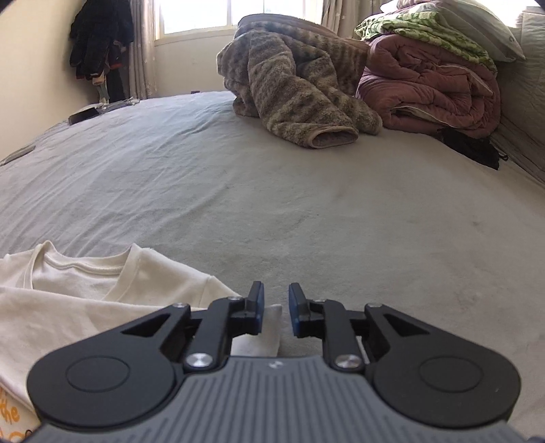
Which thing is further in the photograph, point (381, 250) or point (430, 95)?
point (430, 95)

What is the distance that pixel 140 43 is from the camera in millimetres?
1555

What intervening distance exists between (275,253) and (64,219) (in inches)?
11.00

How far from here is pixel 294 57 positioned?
54.4cm

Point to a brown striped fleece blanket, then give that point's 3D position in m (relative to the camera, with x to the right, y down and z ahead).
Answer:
[293, 88], at (0.039, -0.271, 0.446)

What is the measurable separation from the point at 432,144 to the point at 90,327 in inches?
27.92

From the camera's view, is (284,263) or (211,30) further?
(211,30)

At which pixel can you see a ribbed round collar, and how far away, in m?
(83, 266), 0.179 m

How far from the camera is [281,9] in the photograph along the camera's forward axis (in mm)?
1674

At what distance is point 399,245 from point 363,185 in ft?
0.394

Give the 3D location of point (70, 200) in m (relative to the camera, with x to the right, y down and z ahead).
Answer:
(-0.305, -0.039, 0.289)

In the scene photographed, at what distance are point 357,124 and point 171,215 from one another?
43.6cm

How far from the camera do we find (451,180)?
356mm

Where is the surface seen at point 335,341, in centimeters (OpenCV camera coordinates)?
(1.7, 3.3, 6.5)

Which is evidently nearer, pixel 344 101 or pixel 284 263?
pixel 284 263

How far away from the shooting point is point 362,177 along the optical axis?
1.125 ft

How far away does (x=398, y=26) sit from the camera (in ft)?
1.622

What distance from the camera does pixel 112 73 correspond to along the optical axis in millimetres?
1659

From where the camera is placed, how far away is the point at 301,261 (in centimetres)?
21.0
